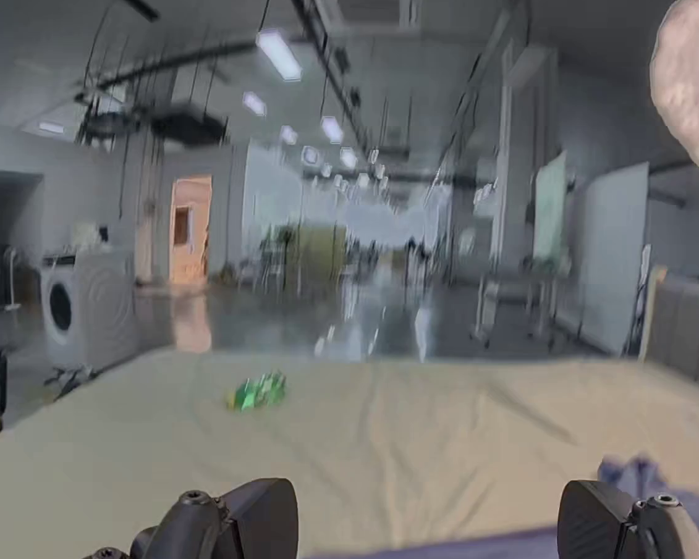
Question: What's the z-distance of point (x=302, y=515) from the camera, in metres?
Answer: 0.432 m

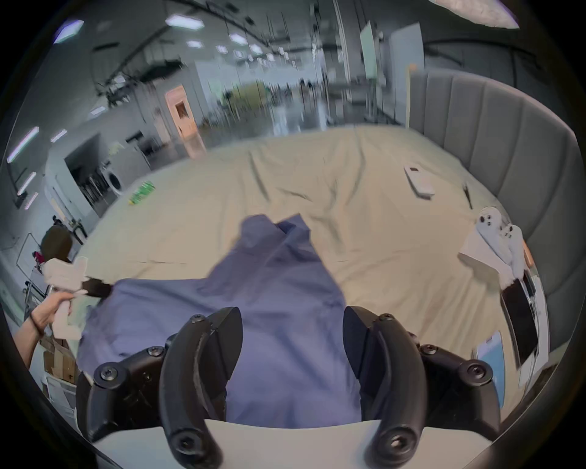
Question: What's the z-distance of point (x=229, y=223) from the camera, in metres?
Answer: 0.370 m

